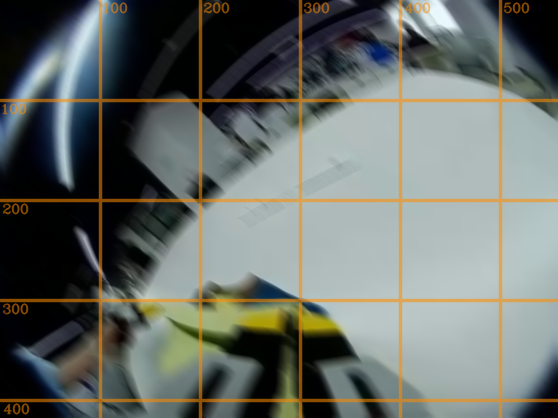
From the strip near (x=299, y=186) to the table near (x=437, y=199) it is 10.7 inches.
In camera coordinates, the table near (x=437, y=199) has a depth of 5.5 inches.
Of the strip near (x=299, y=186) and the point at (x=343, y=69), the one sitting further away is the point at (x=343, y=69).
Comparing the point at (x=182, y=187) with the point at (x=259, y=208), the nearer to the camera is the point at (x=259, y=208).
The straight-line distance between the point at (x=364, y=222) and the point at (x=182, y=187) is 117.7 inches.
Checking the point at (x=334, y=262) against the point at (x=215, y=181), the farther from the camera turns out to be the point at (x=215, y=181).
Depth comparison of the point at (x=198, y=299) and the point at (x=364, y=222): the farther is the point at (x=198, y=299).
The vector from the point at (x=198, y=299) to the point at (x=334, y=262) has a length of 10.6 inches.
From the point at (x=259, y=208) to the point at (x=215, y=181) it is 89.7 inches.
